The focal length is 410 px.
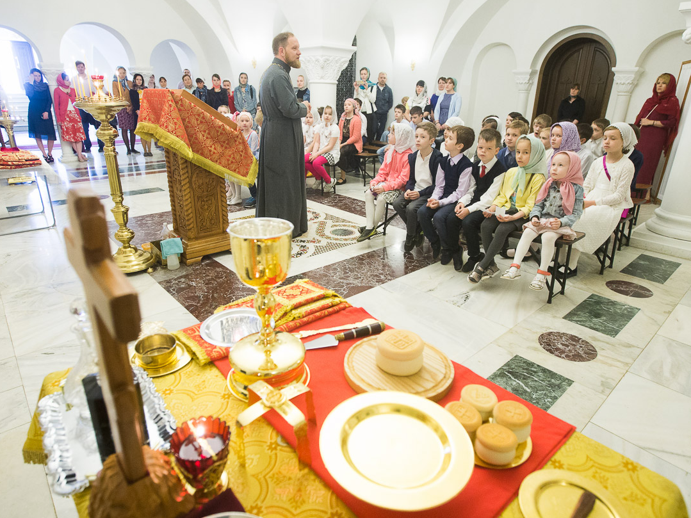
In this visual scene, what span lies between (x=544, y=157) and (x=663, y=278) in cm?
164

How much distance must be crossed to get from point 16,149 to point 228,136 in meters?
3.68

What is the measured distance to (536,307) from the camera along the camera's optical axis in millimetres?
3390

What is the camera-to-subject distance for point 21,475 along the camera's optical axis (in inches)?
67.6

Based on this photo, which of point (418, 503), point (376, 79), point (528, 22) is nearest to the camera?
point (418, 503)

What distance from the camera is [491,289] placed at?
369 centimetres

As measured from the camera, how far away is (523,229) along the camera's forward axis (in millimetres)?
3676

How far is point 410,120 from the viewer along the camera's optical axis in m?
8.79

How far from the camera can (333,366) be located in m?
1.22

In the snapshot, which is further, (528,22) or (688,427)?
(528,22)

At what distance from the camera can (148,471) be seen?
61 centimetres

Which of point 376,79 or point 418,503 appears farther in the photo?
point 376,79

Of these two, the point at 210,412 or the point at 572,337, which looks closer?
the point at 210,412

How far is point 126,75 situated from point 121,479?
12.7 meters

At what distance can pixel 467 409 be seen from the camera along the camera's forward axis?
3.25ft

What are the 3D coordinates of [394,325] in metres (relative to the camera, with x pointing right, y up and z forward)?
(0.35, -0.48, 2.99)

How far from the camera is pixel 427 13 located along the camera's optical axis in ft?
33.0

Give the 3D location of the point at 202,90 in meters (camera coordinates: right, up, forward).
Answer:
(-3.80, 4.46, 10.86)

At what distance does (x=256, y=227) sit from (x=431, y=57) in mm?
11169

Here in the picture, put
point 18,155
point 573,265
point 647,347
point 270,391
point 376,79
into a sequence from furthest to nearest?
point 376,79 > point 18,155 > point 573,265 > point 647,347 > point 270,391

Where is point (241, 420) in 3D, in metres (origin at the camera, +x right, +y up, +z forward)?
(-0.21, -0.33, 0.84)

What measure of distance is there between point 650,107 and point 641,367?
6198 millimetres

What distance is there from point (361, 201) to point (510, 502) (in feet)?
19.3
